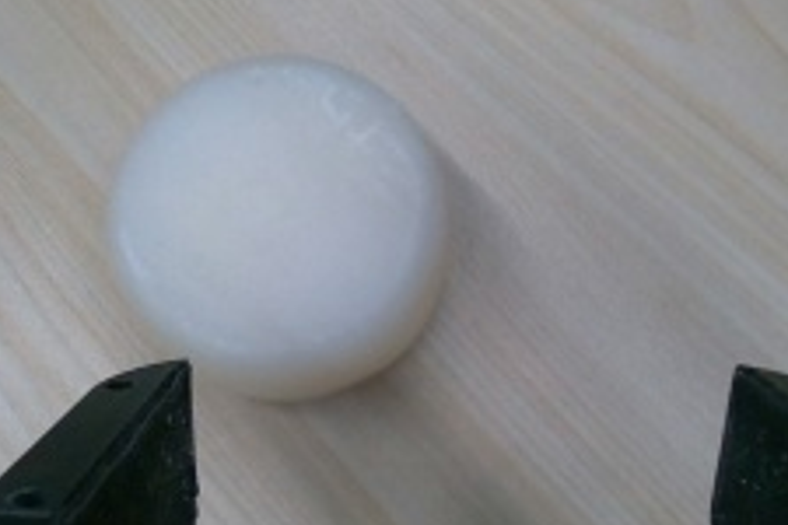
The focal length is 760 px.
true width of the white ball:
0.06 m.
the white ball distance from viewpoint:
0.14 m.
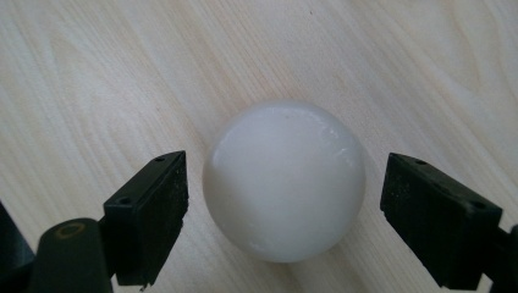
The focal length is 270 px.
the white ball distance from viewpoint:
0.10 m.
